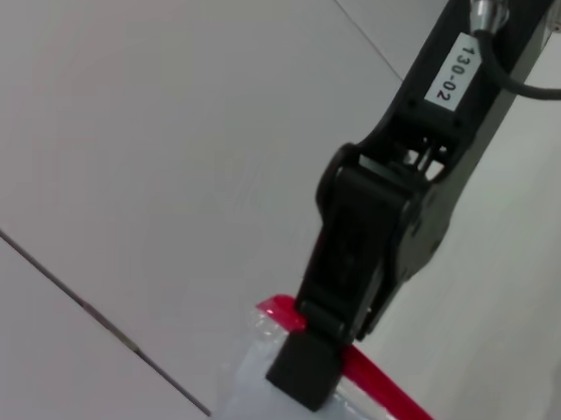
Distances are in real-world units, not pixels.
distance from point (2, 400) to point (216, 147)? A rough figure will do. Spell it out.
Eight inches
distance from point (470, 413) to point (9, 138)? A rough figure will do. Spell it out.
Twelve inches
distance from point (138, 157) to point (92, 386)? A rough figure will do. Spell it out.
Six inches
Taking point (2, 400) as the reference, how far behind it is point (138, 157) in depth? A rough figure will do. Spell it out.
Three inches
